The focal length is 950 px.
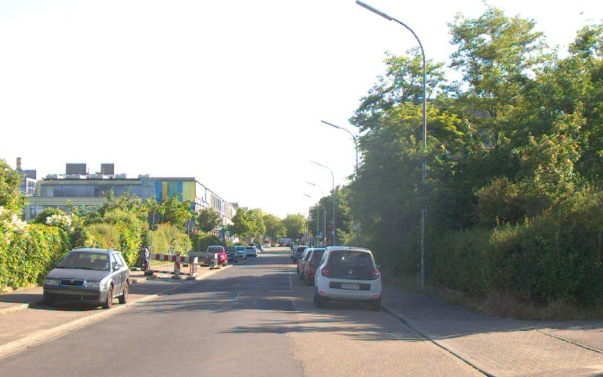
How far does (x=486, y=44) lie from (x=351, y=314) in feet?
91.4

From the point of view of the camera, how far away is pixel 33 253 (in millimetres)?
29284

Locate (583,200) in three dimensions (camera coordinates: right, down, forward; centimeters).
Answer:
(609, 26, 2094)

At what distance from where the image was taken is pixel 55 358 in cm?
1260

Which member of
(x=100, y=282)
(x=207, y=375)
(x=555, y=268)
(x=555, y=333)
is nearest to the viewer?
(x=207, y=375)

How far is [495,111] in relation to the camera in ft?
147

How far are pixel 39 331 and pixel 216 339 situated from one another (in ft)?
12.2

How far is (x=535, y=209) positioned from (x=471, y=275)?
9.16 feet

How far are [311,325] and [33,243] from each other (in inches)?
517

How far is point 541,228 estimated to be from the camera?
21.7 m

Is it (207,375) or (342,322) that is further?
(342,322)

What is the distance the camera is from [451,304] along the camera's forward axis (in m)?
25.2

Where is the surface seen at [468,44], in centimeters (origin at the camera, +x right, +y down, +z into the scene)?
(785, -643, 4576)

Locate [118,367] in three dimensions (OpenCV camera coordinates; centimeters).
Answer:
(-225, 210, 1149)

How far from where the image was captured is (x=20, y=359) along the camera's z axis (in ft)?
41.3

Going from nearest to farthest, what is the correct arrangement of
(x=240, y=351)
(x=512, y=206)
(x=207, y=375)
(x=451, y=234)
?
(x=207, y=375)
(x=240, y=351)
(x=512, y=206)
(x=451, y=234)

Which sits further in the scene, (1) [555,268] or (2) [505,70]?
(2) [505,70]

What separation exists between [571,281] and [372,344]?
648 cm

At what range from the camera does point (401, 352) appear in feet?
47.6

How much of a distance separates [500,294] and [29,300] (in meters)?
11.4

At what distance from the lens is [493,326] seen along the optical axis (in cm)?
1905

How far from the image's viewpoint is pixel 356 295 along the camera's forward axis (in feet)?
78.7

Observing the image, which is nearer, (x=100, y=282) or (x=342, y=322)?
(x=342, y=322)
